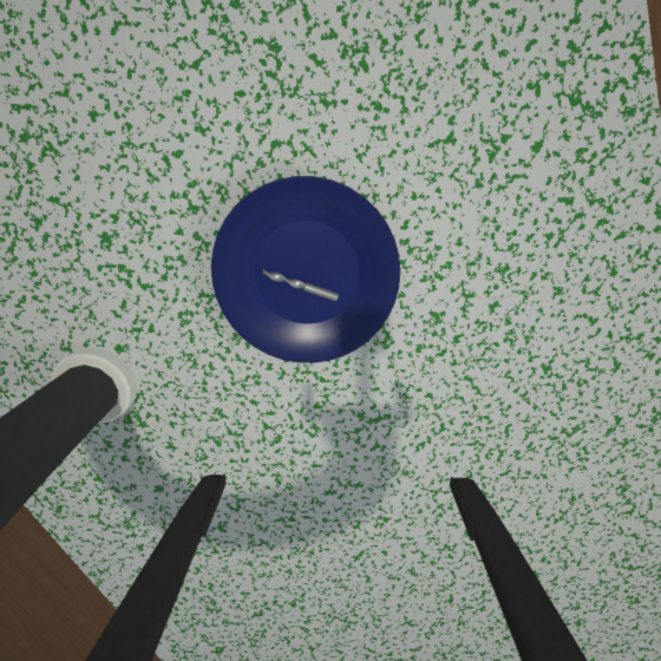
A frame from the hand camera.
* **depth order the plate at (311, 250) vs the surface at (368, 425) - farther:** The surface at (368, 425)
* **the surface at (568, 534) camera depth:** 55.4 cm
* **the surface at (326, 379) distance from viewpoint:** 46.8 cm
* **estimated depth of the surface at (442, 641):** 63.0 cm
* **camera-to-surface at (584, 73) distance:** 36.1 cm
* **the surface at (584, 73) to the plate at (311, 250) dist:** 30.3 cm
